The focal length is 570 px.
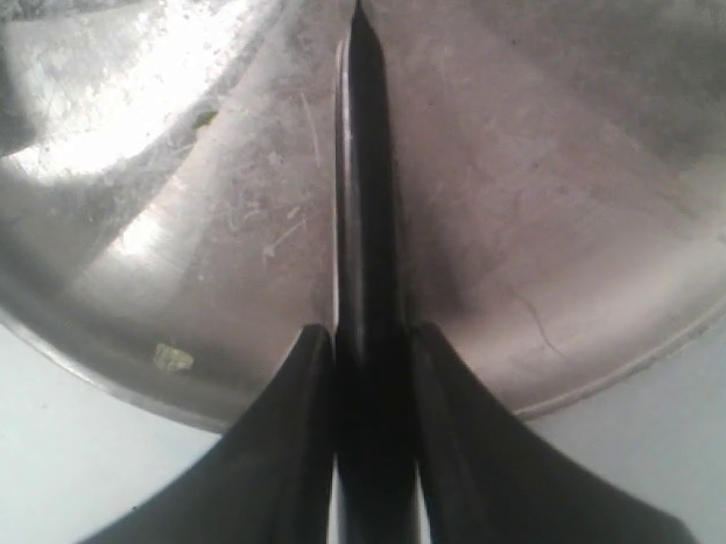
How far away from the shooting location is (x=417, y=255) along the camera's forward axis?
0.460 ft

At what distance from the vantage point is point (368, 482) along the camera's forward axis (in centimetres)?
10.3

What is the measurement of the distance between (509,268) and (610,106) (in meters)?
0.044

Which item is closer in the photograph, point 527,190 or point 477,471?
point 477,471

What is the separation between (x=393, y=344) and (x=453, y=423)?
0.097 ft

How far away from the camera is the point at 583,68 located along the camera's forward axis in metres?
0.134

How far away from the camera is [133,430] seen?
0.160 meters

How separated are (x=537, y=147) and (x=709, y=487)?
0.303 ft

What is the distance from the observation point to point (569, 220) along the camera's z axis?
137mm

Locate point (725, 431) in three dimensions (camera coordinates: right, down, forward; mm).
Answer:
(87, 38, 142)

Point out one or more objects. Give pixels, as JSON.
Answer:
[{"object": "knife", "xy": [364, 167]}]

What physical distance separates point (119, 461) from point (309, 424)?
0.098 m

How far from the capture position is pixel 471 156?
0.137m

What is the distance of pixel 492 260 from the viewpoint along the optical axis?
0.140 metres

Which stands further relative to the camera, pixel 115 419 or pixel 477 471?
pixel 115 419

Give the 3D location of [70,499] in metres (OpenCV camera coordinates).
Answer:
(-0.080, 0.062, 0.162)

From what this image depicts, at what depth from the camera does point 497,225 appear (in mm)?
139
